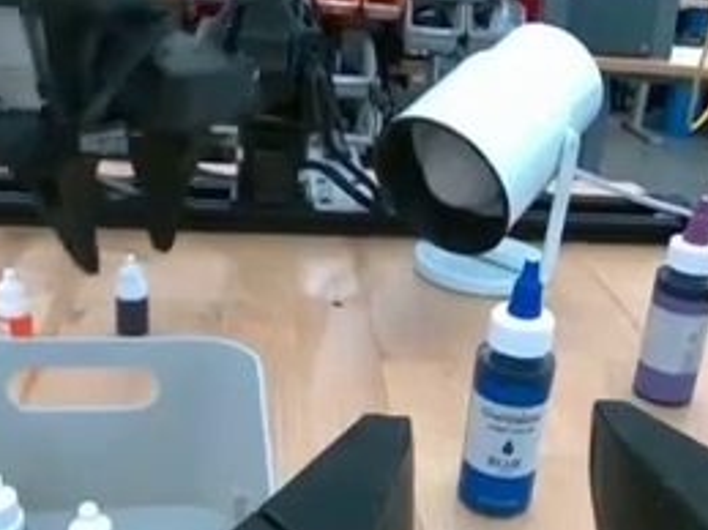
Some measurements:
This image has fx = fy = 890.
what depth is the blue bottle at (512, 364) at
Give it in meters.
About 0.358 m.

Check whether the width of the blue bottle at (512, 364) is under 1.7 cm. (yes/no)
No.

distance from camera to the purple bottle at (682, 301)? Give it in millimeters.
About 460 mm.

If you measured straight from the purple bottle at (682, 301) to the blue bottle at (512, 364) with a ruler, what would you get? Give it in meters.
About 0.144 m.

